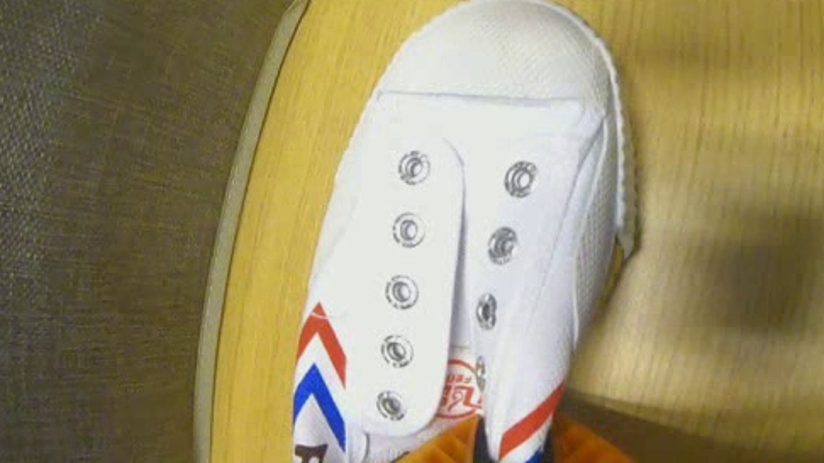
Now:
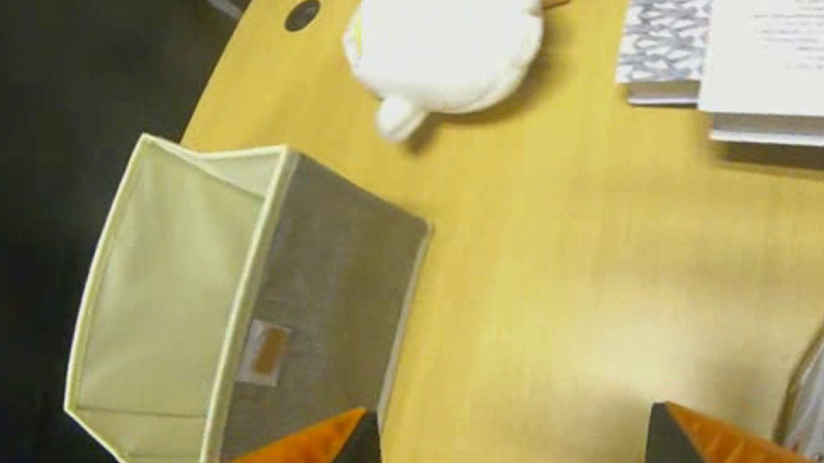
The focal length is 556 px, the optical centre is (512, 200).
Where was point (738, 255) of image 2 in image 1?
out of view
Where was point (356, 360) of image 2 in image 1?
[133, 230]
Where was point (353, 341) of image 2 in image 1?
[119, 191]
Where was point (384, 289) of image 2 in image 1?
[191, 94]
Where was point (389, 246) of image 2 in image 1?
[205, 12]
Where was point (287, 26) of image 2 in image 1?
out of view
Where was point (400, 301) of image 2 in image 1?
[233, 123]
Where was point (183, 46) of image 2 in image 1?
out of view
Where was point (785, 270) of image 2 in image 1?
out of view
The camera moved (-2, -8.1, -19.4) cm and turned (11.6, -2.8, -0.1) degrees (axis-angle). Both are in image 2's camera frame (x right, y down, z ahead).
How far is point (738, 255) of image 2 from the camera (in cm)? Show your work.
In image 1: out of view, so can't triangulate
Depth by eye ≈ 34.5 cm
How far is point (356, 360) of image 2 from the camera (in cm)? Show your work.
In image 1: (133, 230)
Lens distortion: too large to triangulate
Depth by eye ≈ 36.2 cm
